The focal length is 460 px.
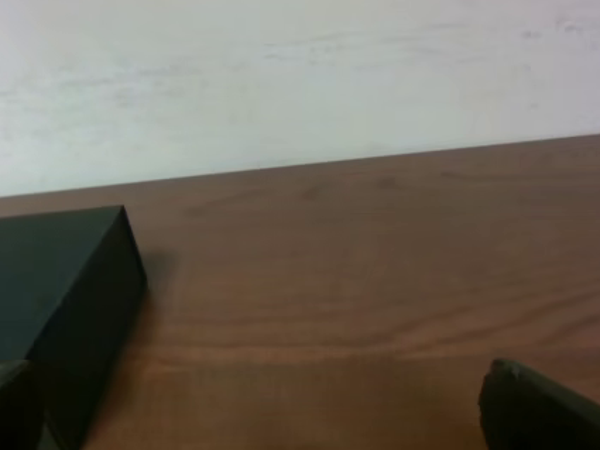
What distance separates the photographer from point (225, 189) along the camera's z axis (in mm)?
585

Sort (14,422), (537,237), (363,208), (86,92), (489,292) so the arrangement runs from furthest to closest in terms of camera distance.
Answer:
1. (86,92)
2. (363,208)
3. (537,237)
4. (489,292)
5. (14,422)

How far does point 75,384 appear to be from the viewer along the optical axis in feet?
0.906

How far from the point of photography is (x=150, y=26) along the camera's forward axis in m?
0.537

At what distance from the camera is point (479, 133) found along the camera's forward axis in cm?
61.6

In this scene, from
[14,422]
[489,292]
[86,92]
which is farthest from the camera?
[86,92]

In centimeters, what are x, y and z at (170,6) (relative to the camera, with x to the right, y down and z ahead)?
(-15.3, -25.8, 52.7)

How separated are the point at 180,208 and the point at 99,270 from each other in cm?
23.7

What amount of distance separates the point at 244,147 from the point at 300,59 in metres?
0.133

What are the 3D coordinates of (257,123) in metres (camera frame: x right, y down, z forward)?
(-0.057, -0.134, 0.601)

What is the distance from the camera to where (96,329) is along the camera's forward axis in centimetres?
31.0

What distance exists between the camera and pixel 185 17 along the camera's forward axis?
21.00 inches

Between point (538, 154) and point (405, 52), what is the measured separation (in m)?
0.205

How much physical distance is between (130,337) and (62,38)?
40.1 cm

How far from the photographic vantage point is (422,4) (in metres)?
0.537

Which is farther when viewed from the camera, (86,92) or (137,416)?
(86,92)

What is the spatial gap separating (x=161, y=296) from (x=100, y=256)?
91mm

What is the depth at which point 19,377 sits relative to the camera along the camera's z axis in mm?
82

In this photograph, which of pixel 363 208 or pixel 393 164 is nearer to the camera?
pixel 363 208

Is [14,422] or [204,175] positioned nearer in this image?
[14,422]

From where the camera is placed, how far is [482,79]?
0.581 metres

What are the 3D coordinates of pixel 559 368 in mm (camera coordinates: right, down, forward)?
(166, 93, 309)
